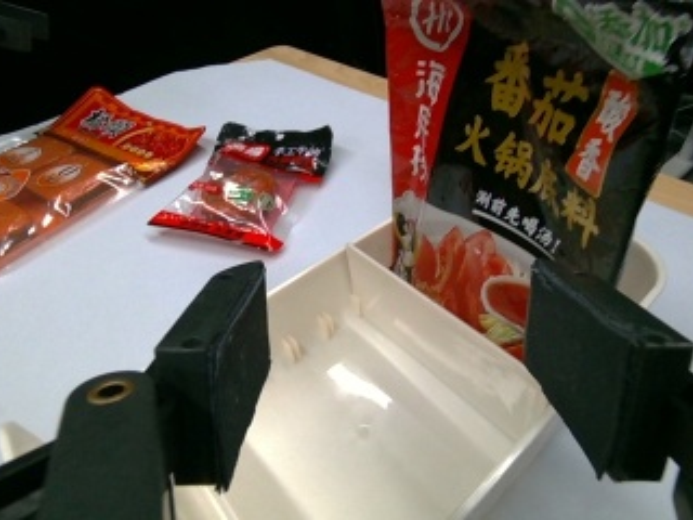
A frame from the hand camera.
Prompt: Of the bag near (538, 139) and the spot at (403, 48), which lies nearer to the camera? Answer in a sentence.
Response: It's the bag near (538, 139).

Prompt: Okay, the spot at (302, 111) versus the spot at (72, 280): which one's closer to the camera? Answer in a sentence.
Response: The spot at (72, 280) is closest.

Prompt: How far would I have to move to get from the spot at (302, 111) to the spot at (230, 55) in a straight line? A rough figure will do. Answer in a sentence.
Response: The distance is about 1024 mm.

